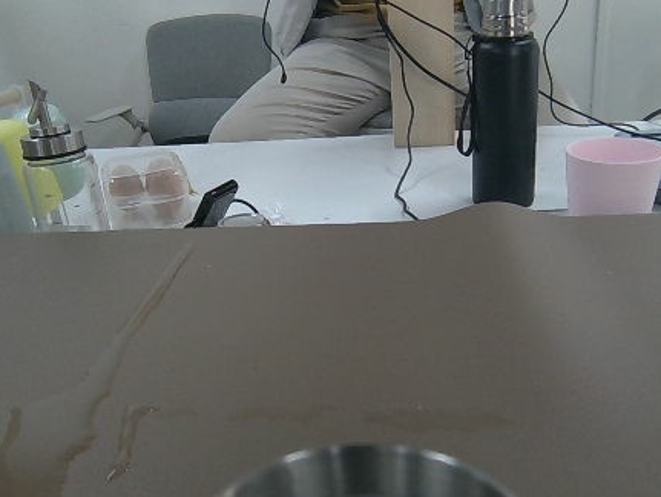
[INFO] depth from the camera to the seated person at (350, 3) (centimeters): 145.8
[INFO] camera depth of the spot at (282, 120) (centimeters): 132.3
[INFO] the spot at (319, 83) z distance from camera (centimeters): 136.5
